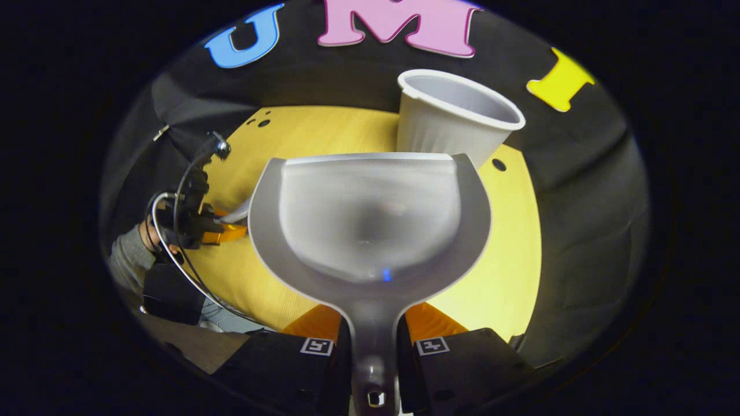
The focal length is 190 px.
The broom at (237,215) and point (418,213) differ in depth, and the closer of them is point (418,213).
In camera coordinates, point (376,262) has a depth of 15.7 centimeters.
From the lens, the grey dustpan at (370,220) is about 16.9 centimeters away.
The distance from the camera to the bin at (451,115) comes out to 19.0 centimeters.
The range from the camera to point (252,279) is 34.0 centimeters.
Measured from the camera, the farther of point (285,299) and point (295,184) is point (285,299).
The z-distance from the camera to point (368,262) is 15.7 centimeters.
